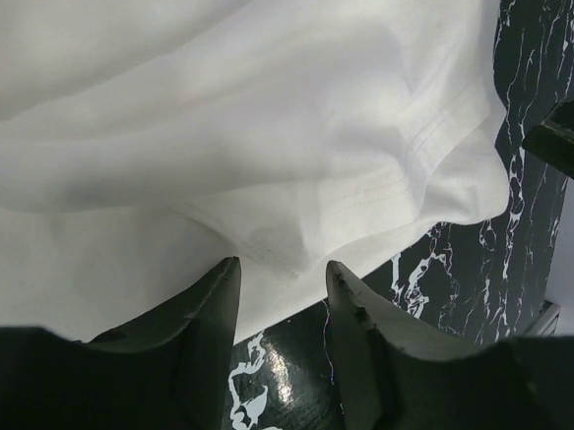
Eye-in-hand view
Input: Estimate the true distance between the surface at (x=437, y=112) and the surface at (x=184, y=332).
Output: 17.4 cm
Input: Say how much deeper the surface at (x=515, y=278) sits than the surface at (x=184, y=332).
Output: 30.6 cm
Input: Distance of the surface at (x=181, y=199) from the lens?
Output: 12.5 cm
